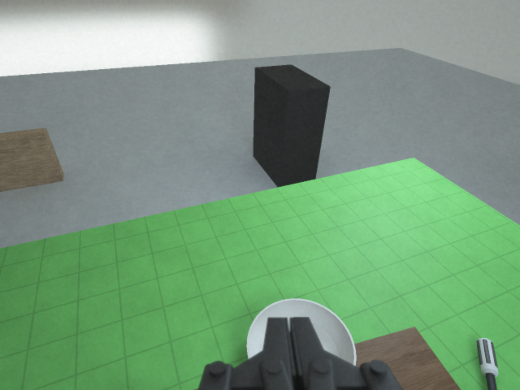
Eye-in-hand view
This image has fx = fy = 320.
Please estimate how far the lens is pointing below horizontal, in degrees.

around 36°

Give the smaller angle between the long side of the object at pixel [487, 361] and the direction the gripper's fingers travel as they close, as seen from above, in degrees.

around 68°

